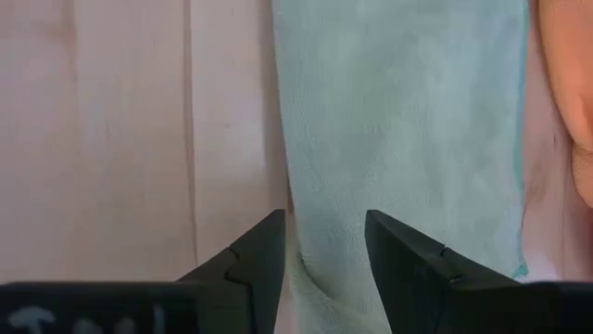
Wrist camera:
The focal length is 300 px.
Gripper needs to go left or right to reach the orange cloth located at 562,51? Right
How much more forward travel do the fingers need to be level with the orange cloth located at 562,51? 136 mm
